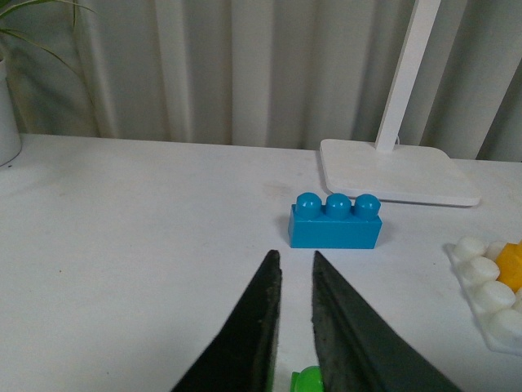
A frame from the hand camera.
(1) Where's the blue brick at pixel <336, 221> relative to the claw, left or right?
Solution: Right.
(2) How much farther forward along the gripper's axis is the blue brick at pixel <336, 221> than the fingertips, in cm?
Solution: Around 21.3cm.
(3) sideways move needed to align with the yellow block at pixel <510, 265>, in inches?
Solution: Right 9.2in.
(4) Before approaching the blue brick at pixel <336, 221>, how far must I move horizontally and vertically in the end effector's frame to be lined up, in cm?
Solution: Right 7.1cm / down 12.8cm.
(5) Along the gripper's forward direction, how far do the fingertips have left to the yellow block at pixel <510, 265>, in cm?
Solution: Around 16.2cm.
